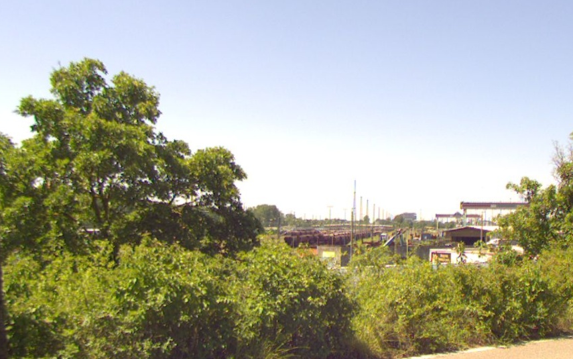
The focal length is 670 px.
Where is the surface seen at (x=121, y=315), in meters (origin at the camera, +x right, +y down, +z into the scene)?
(-1.56, 1.25, 6.28)

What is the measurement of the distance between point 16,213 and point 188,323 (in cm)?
718

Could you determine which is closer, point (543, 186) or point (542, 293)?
point (542, 293)

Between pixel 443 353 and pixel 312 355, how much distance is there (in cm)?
206

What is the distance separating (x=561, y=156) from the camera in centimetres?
1978

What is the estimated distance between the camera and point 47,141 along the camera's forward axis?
13.5m

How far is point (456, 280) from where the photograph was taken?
32.8 feet

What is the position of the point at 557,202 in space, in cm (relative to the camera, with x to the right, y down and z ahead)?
(786, 63, 1903)

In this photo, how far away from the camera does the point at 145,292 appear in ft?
21.4

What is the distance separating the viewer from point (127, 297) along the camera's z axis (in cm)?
658

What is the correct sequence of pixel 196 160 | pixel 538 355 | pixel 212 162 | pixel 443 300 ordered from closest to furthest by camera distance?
pixel 538 355 < pixel 443 300 < pixel 196 160 < pixel 212 162

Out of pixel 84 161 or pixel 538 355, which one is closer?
pixel 538 355

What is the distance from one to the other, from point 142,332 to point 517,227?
50.4ft

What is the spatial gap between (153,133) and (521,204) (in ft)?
41.0

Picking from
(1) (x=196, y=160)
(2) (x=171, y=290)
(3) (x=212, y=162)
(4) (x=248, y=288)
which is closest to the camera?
(2) (x=171, y=290)

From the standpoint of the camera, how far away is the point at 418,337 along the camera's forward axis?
28.6 ft

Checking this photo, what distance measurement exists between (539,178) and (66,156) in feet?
44.0

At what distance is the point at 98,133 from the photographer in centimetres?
1152

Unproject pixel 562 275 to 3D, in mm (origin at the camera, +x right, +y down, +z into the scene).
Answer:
(4803, 1597, 11306)

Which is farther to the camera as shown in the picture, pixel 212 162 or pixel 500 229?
pixel 500 229

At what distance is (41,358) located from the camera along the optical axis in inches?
218

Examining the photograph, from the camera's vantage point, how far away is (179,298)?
656cm

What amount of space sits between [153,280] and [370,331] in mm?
3059
